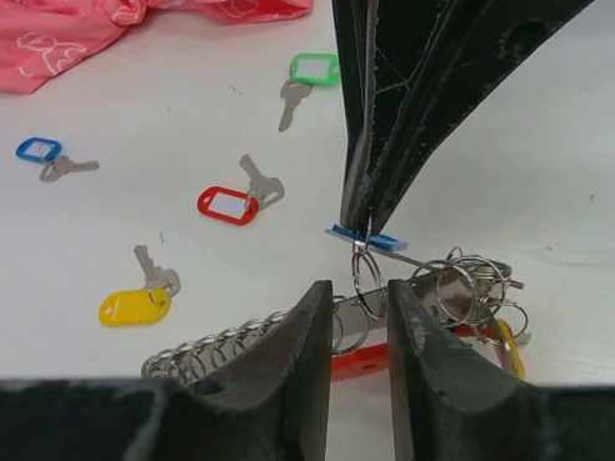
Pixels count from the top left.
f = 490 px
Would a gripper moving from the green tag at [310, 68] to the yellow-tagged key at [129, 307] need to go rightward in the frame?
no
Were the photo printed and hung upside down on a wall, which of the red-tagged key at [221, 203] or the yellow-tagged key at [129, 307] would be seen nearer the floor?
the red-tagged key
If a wiper moved rightward across the whole photo, which would it pass later, the yellow-tagged key at [129, 307] or the green tag at [310, 68]?
the green tag
